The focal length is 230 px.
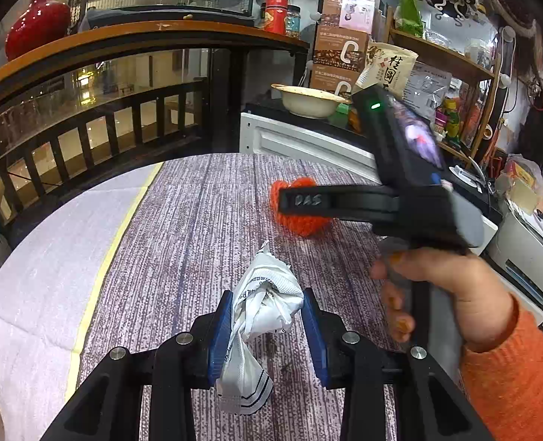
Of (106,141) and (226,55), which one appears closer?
(106,141)

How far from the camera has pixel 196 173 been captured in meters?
0.34

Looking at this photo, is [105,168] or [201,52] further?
[201,52]

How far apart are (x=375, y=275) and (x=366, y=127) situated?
104mm

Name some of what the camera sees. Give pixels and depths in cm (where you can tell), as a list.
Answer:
- crumpled white wrapper (263, 307): 10.9 cm
- bowl (311, 100): 51.8 cm
- orange sleeve (510, 378)
- orange net (305, 225)

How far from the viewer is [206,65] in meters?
1.03

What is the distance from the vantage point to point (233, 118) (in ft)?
3.74

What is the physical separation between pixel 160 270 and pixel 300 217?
15.4cm

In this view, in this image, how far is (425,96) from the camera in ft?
1.62

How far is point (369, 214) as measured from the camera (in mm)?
120

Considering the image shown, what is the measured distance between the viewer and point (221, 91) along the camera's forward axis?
41.55 inches

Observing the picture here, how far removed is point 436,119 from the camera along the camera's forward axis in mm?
542

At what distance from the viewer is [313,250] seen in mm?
243

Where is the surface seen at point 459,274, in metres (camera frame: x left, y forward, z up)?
(-0.102, 0.091, -0.027)

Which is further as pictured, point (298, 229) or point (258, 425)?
point (298, 229)

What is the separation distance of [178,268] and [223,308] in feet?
0.43

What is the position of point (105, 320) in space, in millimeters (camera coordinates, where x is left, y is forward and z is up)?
(145, 148, -85)

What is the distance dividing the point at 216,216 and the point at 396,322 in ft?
0.72
